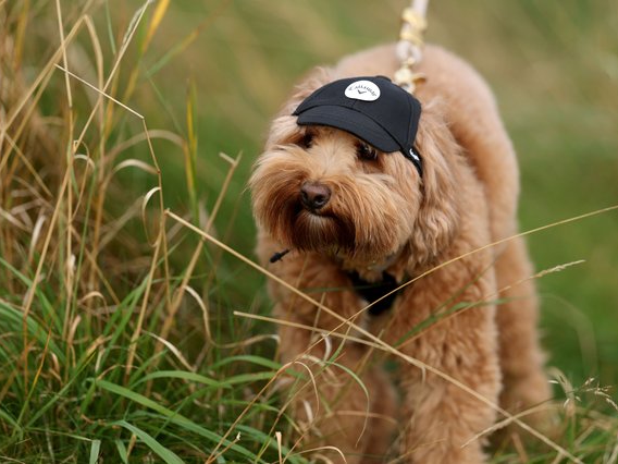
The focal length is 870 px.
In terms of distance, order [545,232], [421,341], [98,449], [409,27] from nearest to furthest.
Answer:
[98,449] → [421,341] → [409,27] → [545,232]

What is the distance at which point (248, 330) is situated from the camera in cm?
340

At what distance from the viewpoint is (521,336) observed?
3.85 meters

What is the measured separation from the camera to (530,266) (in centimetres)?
387

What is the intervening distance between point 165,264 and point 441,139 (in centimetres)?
101

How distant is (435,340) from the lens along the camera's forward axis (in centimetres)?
304

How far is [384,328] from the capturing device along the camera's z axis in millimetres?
3096

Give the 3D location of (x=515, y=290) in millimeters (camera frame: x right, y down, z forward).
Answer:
(876, 247, 3696)

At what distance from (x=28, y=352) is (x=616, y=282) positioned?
10.6 feet

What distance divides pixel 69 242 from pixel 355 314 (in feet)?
3.20

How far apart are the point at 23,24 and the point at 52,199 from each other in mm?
699

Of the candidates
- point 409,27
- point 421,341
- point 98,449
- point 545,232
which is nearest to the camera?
point 98,449

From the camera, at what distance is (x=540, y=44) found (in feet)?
22.4

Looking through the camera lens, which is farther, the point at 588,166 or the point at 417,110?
the point at 588,166

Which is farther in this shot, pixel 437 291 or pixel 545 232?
pixel 545 232

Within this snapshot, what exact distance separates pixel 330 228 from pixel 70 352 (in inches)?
37.6

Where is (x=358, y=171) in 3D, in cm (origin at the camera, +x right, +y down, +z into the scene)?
(16, -19, 275)

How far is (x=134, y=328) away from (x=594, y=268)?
289 cm

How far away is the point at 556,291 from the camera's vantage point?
4764 mm

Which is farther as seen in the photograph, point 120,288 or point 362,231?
point 120,288

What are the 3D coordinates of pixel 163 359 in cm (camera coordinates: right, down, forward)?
(-52, 46, 314)

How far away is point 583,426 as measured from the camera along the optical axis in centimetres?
332

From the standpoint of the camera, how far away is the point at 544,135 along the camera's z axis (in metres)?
5.72
